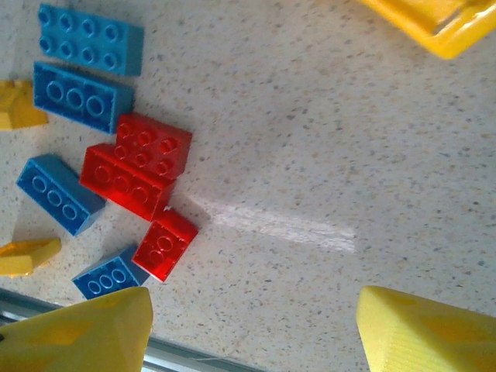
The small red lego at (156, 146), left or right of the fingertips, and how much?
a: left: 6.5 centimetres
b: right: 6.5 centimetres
a
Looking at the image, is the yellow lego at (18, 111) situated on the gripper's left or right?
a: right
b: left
b
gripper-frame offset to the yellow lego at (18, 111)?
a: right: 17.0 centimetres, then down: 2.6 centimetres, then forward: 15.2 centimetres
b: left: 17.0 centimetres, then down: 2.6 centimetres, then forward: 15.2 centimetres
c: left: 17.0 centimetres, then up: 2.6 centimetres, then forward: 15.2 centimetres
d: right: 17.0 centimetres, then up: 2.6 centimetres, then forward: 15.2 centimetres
c
